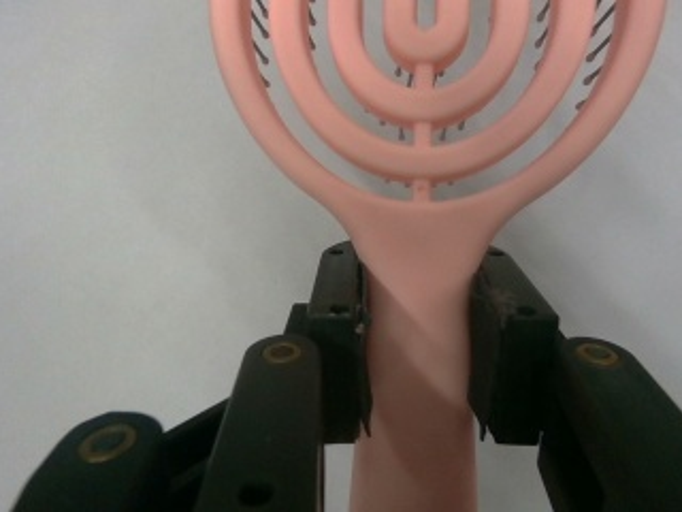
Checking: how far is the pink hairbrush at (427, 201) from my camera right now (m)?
0.079 m
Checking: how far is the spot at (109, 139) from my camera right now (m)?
0.169 m
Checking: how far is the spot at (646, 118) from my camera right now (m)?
0.160 m
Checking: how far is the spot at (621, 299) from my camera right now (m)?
0.149 m
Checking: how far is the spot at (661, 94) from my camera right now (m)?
0.162 m
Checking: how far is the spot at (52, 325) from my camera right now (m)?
0.158 m
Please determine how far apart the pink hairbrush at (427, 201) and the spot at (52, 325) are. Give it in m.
0.139 m
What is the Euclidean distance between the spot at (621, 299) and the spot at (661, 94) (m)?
0.078 m
